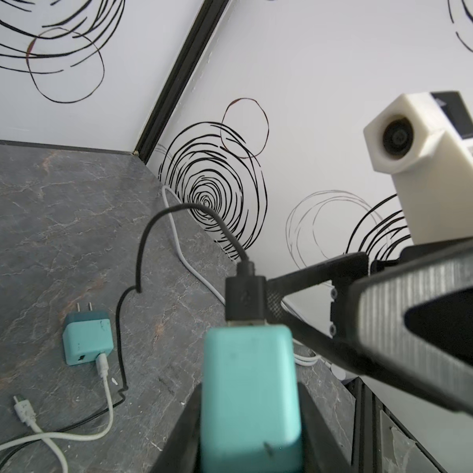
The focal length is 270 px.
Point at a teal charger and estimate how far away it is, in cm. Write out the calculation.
Pixel: (250, 369)
Opposite edges: (201, 398), (298, 398)
Size in the image = 298 - 201 = 97 px
Physical size ≈ 2.7 cm
Depth = focal length * physical size / size in the image = 270 * 2.7 / 97 = 7.5 cm
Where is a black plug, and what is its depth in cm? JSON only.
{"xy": [243, 298], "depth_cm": 8.9}
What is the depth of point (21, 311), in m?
0.279
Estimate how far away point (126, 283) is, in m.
0.381
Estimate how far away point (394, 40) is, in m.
0.446
